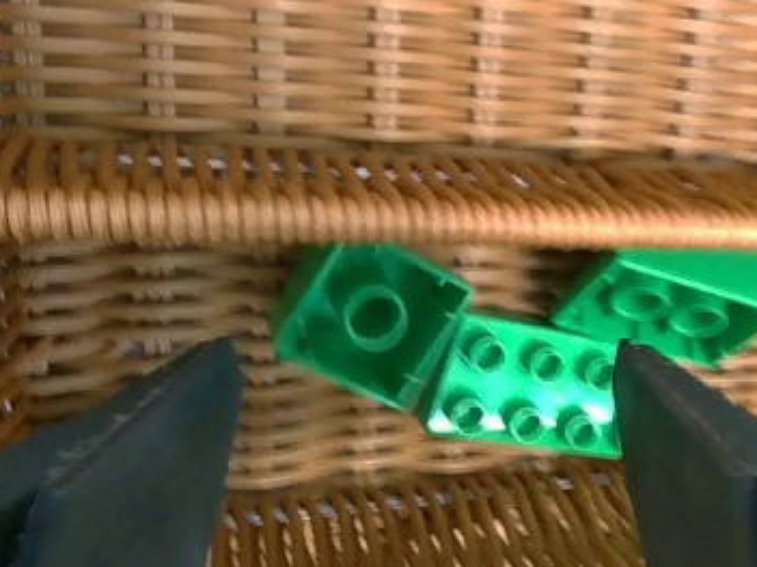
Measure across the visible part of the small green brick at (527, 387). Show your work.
Real span: about 2.9 cm
Edge pixels: (520, 444), (535, 327)
Span in the image = sqrt((535 - 520)^2 + (444 - 327)^2) = 118 px
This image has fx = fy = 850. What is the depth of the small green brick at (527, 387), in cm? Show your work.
Depth = focal length * real span / span in the image = 850 * 2.9 / 118 = 20.9 cm
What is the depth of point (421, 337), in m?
0.18
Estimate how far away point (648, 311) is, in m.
0.20
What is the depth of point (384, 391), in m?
0.18
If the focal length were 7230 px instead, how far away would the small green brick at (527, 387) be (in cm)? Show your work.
Depth = focal length * real span / span in the image = 7230 * 2.9 / 118 = 177.7 cm
